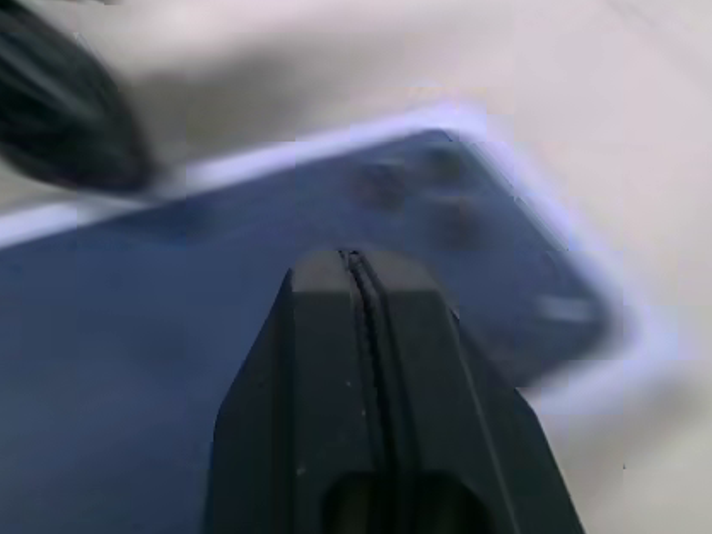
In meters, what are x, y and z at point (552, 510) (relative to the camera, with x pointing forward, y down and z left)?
(0.061, 0.021, -0.017)

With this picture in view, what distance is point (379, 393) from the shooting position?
0.218 feet

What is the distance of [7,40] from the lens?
0.139 meters

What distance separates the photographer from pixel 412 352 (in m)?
0.069

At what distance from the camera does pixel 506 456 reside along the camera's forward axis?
0.063 meters

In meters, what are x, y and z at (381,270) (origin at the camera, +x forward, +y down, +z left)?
(0.081, 0.000, -0.003)

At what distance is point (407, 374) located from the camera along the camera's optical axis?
6.7cm

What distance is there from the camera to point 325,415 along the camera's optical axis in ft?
0.204

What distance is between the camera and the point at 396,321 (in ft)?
0.236

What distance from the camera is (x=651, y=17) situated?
301 millimetres

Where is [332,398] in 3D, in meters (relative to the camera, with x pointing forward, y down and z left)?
(0.064, 0.012, 0.002)

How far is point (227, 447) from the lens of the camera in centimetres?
6.3
